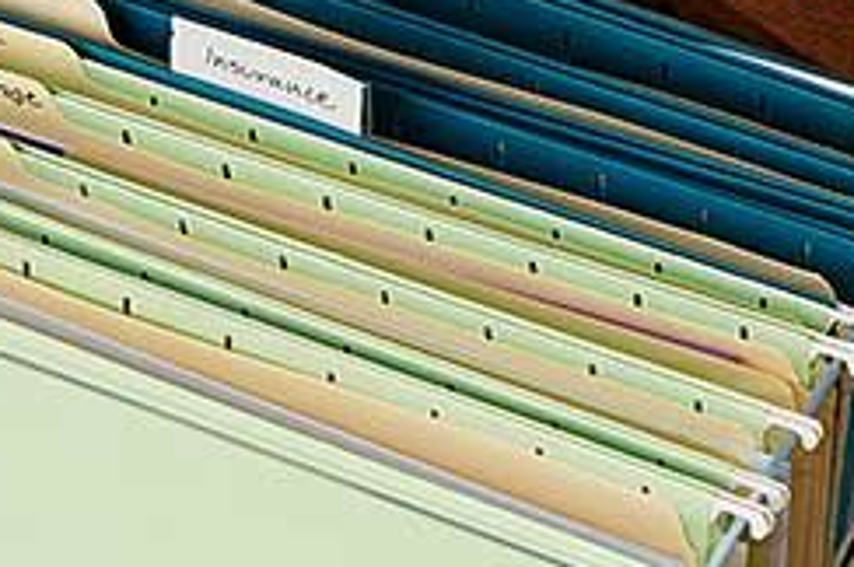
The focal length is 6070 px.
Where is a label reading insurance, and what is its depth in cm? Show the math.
Position in the image: (267, 75)
Opposite edges: (173, 40), (365, 113)
Apparent size = sqrt((365 - 173)**2 + (113 - 40)**2) = 205 px
Actual size ~ 5.2 cm
Distance from the camera = focal length * actual size / apparent size = 6070 * 5.2 / 205 = 154.0 cm
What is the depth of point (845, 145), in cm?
156.1
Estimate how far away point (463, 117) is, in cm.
154.9
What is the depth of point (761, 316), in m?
1.50
